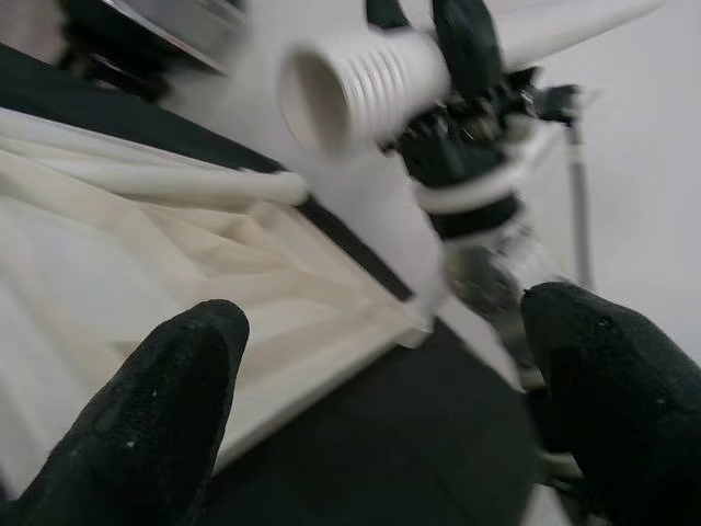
what is distance of the spot at (x=101, y=214) to the camera
Answer in centimeters. No need to be exact. Return JSON.

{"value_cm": 34}

What's the range from the camera to the spot at (x=594, y=347), in centimeters? No need to be exact. Return JSON.

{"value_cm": 7}

which of the spot at (x=103, y=201) and the spot at (x=291, y=225) does the camera see from farther away
Return JSON.

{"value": "spot at (x=291, y=225)"}

Say which is nearer to the lens: the spot at (x=180, y=26) or the spot at (x=104, y=168). Return JSON.

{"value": "spot at (x=104, y=168)"}

